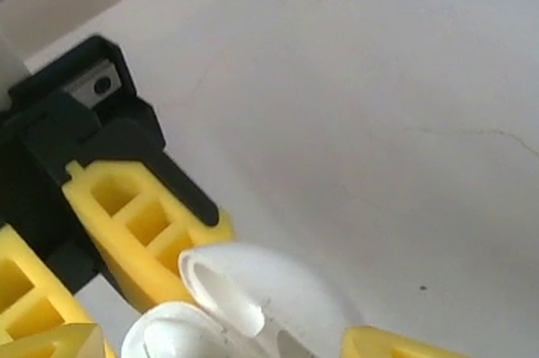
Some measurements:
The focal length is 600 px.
Sliding the earbud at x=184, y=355 over to the case lid would move it in the image in this vertical direction: up.
If the robot picked up the earbud, it would carry it to the case lid by moving it to the right in the frame.
